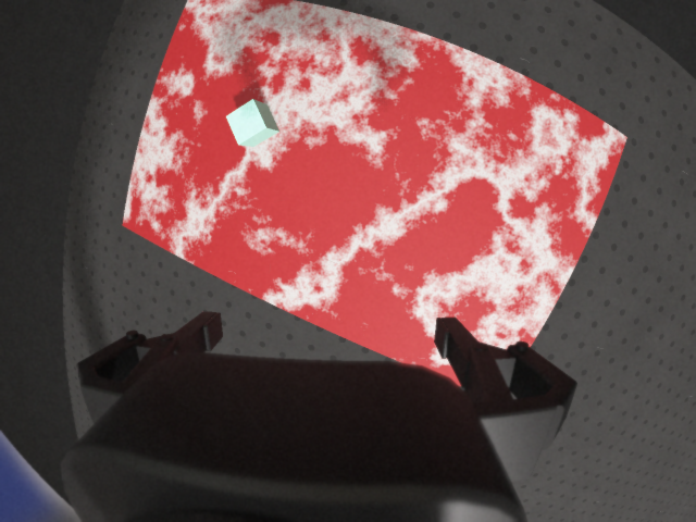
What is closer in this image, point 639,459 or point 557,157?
point 557,157

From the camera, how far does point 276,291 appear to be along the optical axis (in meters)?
0.320

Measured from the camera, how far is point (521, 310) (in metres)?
0.278

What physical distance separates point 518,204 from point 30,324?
2546mm

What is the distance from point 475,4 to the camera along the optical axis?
22.3 centimetres

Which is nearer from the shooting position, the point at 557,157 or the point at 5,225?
the point at 557,157

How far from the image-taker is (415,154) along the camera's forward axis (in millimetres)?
266

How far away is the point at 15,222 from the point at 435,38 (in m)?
2.300

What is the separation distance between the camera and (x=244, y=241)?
12.39 inches

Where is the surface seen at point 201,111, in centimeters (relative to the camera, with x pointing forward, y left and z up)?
(29.2, 14.0, 14.3)

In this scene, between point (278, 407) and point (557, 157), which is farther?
point (557, 157)

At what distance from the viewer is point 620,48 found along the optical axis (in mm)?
201

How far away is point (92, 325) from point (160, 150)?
28.4cm

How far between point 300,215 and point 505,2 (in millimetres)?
264

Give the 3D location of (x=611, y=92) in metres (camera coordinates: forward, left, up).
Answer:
(0.216, -0.229, 0.146)

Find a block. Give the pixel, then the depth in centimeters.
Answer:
(252, 123), 25.7 centimeters

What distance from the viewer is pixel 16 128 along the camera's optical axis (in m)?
1.213

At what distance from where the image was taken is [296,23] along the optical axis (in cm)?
25.6
